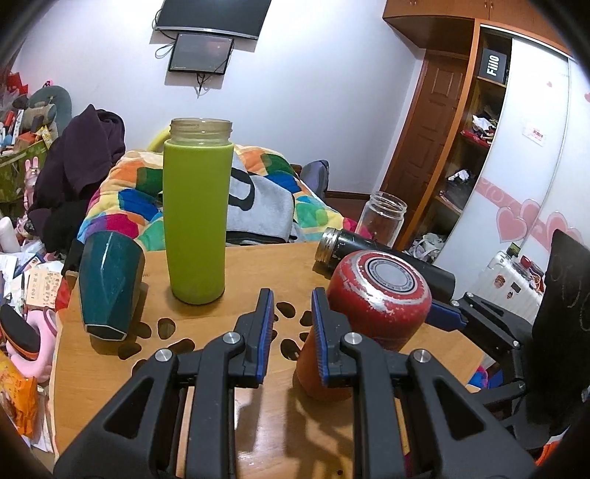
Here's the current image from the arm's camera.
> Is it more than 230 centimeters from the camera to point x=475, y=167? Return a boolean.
false
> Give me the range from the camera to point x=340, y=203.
232 centimeters
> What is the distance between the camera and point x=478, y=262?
108 centimeters
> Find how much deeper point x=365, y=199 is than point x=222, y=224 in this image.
245 centimeters
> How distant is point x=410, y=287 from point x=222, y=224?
16 centimeters
